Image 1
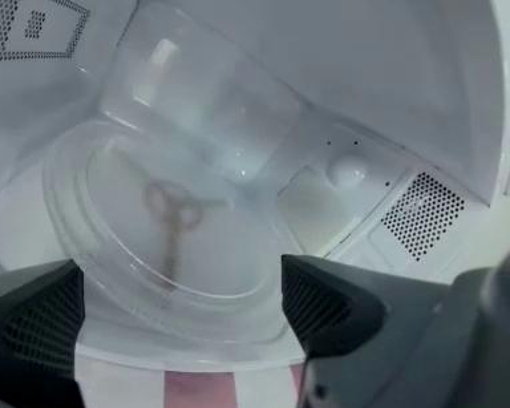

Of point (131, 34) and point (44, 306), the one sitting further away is point (131, 34).
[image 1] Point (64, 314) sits 1.9 in from the camera.
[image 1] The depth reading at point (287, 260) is 3.5 in.
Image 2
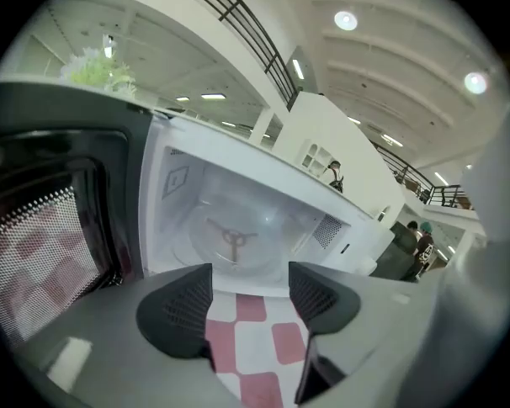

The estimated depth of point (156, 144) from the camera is 3.8 in.
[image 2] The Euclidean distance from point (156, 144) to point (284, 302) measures 13.5 in.
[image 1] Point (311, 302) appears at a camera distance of 2.8 in.
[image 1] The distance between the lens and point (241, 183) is 13.4 in.
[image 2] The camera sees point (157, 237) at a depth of 6.2 in.
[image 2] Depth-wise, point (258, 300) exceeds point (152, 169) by 4.2 in.
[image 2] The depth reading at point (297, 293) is 3.0 in.
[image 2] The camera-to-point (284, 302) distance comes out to 9.1 in.
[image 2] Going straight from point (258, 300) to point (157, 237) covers 8.5 in.
